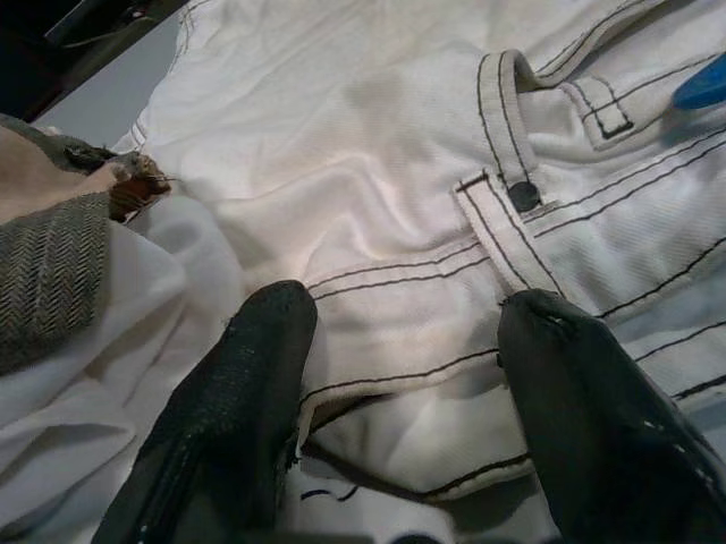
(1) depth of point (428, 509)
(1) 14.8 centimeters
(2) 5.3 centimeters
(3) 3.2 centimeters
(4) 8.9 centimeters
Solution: (4) 8.9 centimeters
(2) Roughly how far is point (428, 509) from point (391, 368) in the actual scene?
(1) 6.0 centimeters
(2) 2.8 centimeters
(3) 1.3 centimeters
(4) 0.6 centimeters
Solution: (2) 2.8 centimeters
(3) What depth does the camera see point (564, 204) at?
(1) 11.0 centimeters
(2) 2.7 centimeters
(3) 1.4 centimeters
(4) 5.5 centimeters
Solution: (1) 11.0 centimeters
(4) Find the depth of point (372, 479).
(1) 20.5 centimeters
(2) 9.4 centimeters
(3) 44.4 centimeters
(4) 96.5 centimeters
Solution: (2) 9.4 centimeters
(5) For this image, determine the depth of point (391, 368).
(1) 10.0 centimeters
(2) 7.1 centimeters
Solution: (1) 10.0 centimeters
